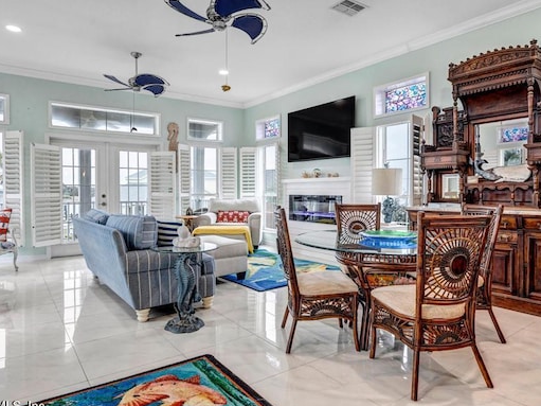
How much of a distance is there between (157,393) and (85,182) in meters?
5.49

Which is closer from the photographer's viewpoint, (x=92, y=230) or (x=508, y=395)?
(x=508, y=395)

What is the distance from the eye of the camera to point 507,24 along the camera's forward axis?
406 cm

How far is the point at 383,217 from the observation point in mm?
5436

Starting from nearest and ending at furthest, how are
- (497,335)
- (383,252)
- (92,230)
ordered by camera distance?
(383,252) → (497,335) → (92,230)

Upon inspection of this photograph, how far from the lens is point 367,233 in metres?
3.10

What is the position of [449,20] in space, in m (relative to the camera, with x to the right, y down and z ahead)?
(2.09, -2.13, 4.31)

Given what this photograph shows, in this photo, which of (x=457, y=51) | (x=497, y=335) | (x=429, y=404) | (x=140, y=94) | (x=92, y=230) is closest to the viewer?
(x=429, y=404)

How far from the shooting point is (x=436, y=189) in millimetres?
4580

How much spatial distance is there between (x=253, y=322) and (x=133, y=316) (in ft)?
3.77

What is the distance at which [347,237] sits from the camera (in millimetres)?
3113

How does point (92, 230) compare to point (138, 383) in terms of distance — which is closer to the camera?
point (138, 383)

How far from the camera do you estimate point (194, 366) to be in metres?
2.42

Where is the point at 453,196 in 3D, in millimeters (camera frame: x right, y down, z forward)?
(2201, -76, 4458)

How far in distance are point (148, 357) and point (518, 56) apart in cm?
434

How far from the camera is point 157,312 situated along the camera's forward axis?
3.58 m

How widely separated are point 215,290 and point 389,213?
2.79m

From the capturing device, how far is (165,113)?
7376 mm

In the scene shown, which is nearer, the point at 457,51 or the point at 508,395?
the point at 508,395

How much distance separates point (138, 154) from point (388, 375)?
20.4 feet

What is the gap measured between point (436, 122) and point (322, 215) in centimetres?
246

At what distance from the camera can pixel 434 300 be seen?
2072 mm

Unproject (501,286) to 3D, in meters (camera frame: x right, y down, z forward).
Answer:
(2.27, 0.82, 3.66)
